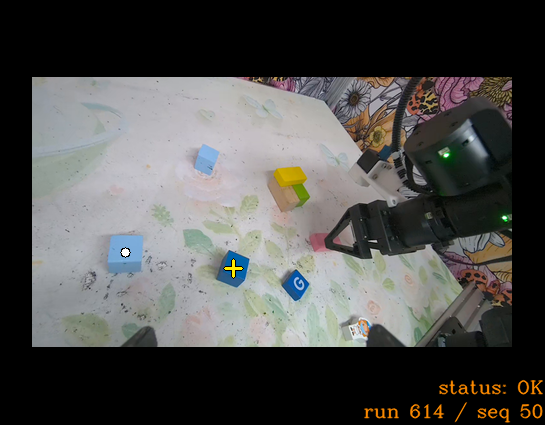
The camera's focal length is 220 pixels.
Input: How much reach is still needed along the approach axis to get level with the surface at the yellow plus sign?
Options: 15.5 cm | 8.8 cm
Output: 15.5 cm
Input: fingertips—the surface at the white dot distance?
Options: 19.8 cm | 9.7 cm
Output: 19.8 cm
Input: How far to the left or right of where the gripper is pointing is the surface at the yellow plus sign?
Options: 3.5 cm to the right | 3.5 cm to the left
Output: 3.5 cm to the left
